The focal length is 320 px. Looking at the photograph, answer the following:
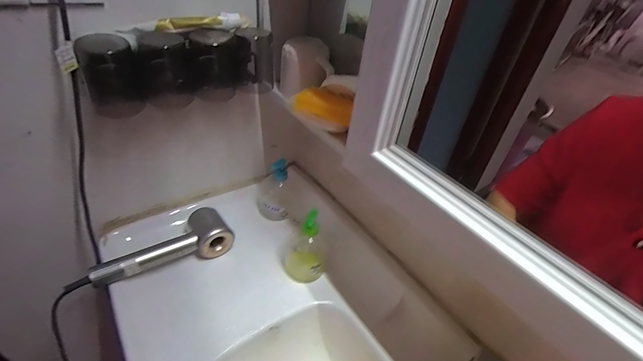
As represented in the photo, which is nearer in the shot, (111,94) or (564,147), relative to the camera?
(111,94)

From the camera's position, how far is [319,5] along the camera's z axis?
63.0 centimetres

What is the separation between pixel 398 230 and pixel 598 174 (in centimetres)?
35.4

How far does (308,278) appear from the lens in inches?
26.43

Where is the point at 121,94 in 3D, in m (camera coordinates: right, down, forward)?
(-0.323, -0.139, 0.519)

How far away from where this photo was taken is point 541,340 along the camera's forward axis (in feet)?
1.810

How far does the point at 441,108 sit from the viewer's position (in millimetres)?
1465

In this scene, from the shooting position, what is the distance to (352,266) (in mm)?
682

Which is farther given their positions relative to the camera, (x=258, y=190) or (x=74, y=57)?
(x=258, y=190)

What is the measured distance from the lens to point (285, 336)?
607 millimetres

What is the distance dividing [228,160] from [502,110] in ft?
4.883

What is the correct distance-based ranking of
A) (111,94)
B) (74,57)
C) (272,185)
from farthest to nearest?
(272,185), (111,94), (74,57)

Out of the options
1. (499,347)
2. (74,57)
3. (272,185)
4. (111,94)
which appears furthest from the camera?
(272,185)

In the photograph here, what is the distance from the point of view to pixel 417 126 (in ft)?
3.734

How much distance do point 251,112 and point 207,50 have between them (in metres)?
0.198

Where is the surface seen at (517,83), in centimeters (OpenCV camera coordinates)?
(94.8, -47.1, 155.6)

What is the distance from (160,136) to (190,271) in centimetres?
28.2

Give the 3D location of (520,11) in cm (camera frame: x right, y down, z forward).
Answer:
(82.6, -70.3, 133.8)

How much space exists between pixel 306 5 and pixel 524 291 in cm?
66.0

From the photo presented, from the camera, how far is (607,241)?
54.3 centimetres

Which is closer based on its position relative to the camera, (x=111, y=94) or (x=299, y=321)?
(x=111, y=94)

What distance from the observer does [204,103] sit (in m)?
0.568

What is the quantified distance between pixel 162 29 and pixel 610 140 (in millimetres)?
763
